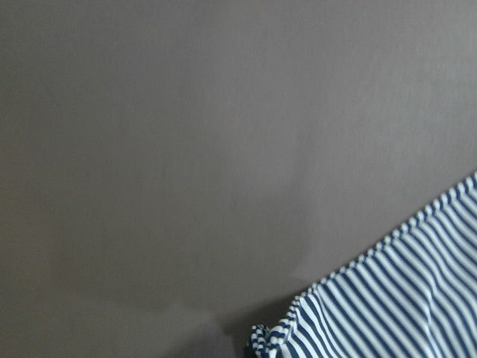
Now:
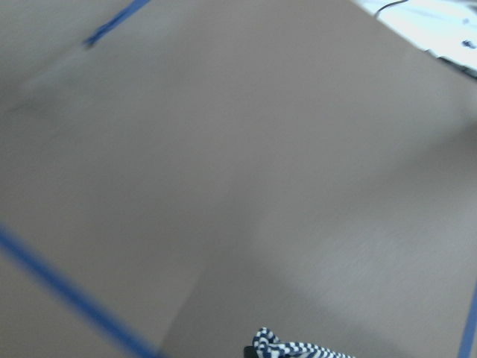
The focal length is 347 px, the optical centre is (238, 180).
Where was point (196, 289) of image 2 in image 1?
out of view
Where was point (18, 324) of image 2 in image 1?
out of view
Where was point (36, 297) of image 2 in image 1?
out of view
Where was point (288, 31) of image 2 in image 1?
out of view
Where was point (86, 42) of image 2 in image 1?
out of view
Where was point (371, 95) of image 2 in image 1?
out of view
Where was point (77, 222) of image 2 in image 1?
out of view
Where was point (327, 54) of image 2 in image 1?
out of view
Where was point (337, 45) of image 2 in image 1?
out of view
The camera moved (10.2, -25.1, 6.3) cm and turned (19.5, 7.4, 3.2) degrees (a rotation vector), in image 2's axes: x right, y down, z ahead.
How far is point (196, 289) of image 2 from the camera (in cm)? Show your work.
Same point in image 1: out of view, so can't triangulate
Depth by eye ≈ 24.4 cm
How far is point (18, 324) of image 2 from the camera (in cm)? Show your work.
Same point in image 1: out of view, so can't triangulate
Depth by eye ≈ 21.0 cm
